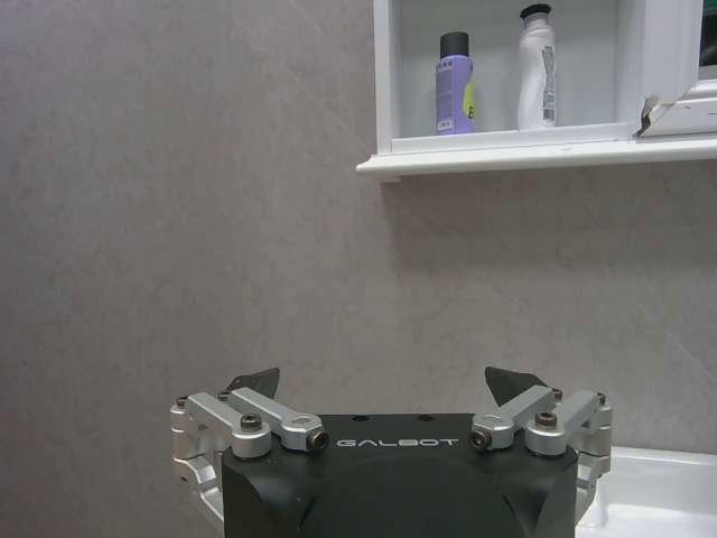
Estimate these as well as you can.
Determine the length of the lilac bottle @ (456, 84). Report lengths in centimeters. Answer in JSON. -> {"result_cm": 10.0}
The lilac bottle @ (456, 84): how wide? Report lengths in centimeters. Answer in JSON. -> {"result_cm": 3.4}
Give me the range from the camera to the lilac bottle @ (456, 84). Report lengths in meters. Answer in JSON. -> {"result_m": 0.446}
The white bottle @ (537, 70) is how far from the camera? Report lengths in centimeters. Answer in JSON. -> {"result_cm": 43.2}
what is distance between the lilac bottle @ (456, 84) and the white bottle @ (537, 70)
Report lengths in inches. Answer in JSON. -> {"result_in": 3.1}
